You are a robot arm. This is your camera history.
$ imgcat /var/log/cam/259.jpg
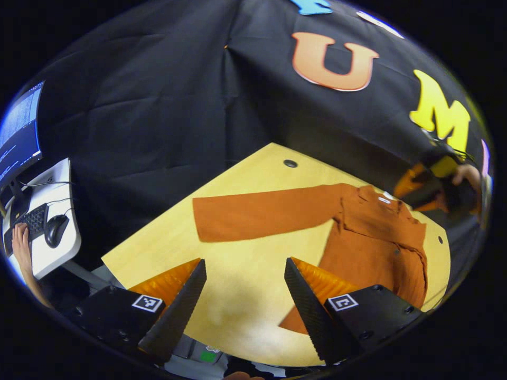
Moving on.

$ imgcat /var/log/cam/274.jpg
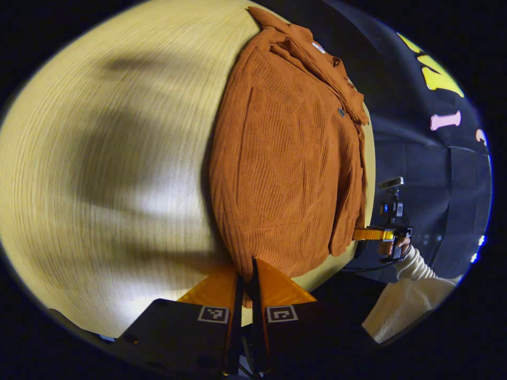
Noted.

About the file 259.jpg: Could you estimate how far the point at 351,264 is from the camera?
27.1 cm.

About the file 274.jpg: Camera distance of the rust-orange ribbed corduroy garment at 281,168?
Roughly 15.7 cm from the viewpoint.

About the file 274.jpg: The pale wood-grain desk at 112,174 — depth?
Its depth is about 7.5 cm.

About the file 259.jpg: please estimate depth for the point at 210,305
Looks like 18.8 cm.

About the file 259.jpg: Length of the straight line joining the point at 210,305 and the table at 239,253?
Looks like 11.5 cm.

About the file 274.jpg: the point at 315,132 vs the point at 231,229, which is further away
The point at 315,132 lies farther out.

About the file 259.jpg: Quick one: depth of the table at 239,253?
It's about 27.4 cm away.

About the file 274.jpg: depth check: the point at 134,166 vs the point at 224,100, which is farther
The point at 224,100 is farther.

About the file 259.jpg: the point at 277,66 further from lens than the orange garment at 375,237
Yes

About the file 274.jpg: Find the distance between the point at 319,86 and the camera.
21.9 cm, roughly.

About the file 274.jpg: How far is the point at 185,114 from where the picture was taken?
10.1 cm, roughly.

